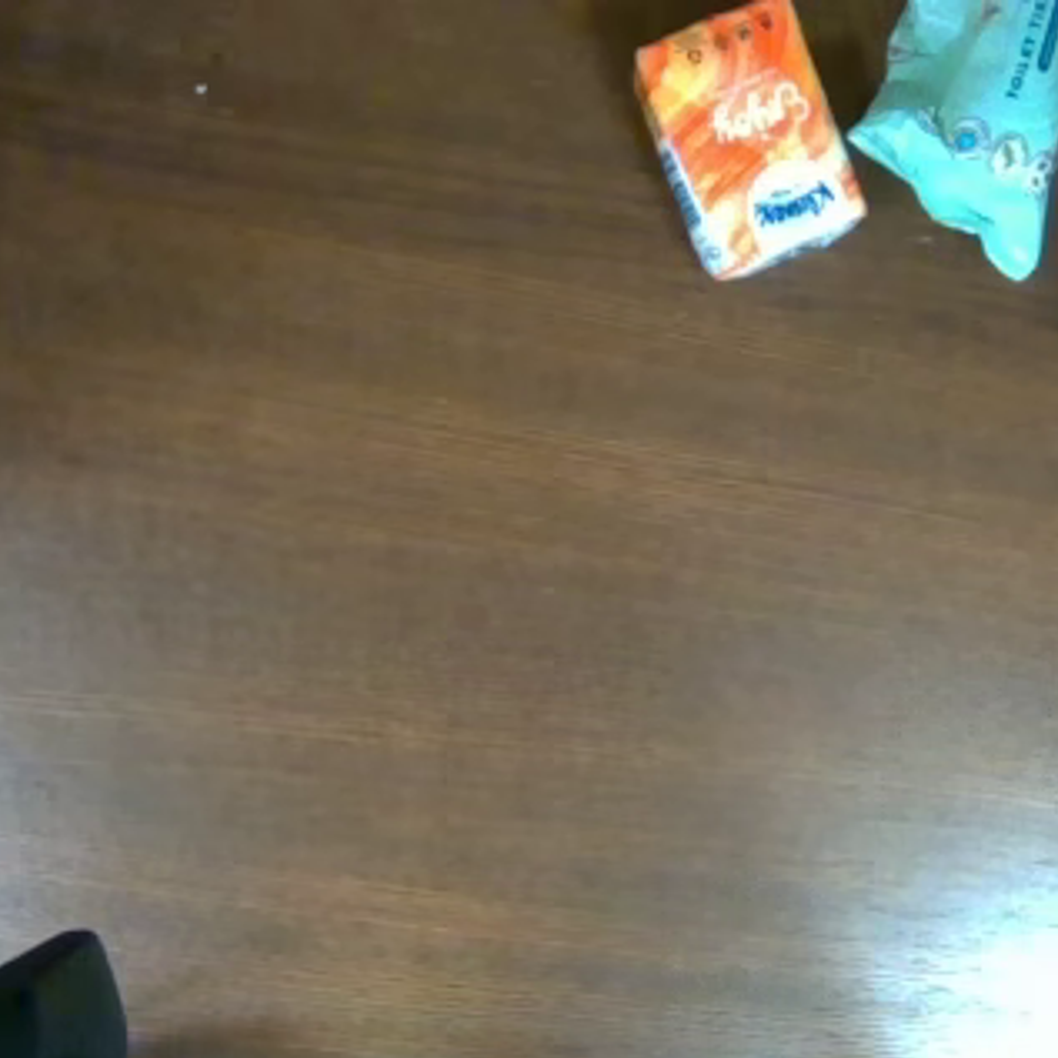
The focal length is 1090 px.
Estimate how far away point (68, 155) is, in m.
0.34
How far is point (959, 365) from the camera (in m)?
0.39
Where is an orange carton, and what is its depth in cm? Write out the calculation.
Location: (732, 95)
Endpoints: (664, 170), (827, 110)
Span in the image = √((827 − 664)² + (170 − 110)²) = 174 px
True span ≈ 5.5 cm
Distance from the camera = focal length × true span ÷ span in the image = 1090 × 5.5 ÷ 174 = 34.5 cm
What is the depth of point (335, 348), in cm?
35.8
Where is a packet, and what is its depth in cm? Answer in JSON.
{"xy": [969, 128], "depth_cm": 33.6}
